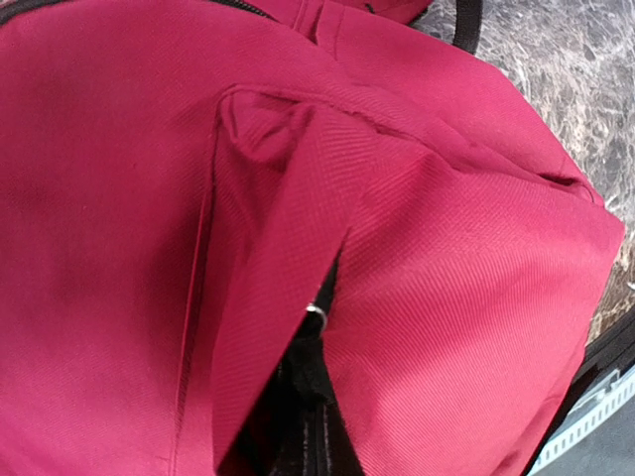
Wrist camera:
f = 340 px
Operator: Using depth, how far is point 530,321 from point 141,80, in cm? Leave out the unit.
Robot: 16.3
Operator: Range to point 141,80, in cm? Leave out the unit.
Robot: 9.0
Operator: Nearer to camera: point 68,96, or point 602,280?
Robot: point 68,96
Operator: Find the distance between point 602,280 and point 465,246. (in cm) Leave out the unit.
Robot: 9.7
